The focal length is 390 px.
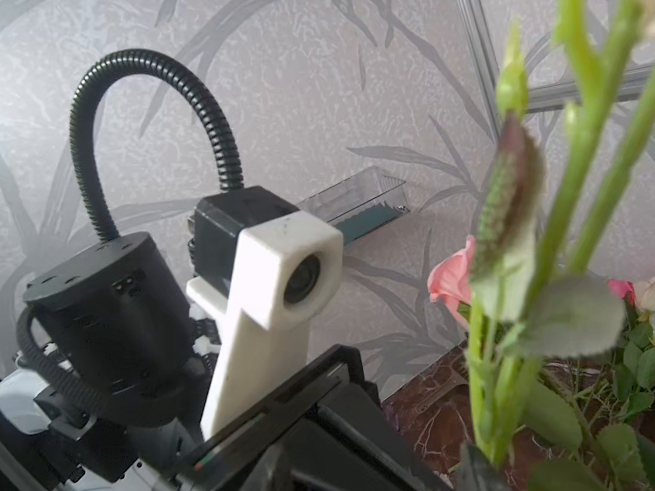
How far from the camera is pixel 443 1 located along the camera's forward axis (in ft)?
2.48

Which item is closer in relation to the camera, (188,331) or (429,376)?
(188,331)

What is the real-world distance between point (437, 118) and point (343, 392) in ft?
2.42

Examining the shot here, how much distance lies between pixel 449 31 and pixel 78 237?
29.59 inches

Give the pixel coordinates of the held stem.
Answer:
(490, 405)

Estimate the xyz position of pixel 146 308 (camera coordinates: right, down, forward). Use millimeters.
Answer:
(-81, 27, 191)

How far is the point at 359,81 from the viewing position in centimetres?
73.7

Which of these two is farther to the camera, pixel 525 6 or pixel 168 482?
pixel 525 6

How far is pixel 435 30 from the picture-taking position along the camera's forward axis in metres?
0.76

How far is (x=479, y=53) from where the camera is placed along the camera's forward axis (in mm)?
774

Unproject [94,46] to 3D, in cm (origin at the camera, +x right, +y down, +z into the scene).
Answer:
(-34.0, -27.7, 61.9)

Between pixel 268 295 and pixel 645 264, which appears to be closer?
pixel 268 295

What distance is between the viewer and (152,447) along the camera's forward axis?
212 mm

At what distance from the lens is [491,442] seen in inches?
3.95

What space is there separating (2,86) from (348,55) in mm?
520

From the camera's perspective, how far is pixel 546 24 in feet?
2.08

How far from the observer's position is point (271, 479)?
0.08 m

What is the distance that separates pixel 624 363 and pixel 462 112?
526mm
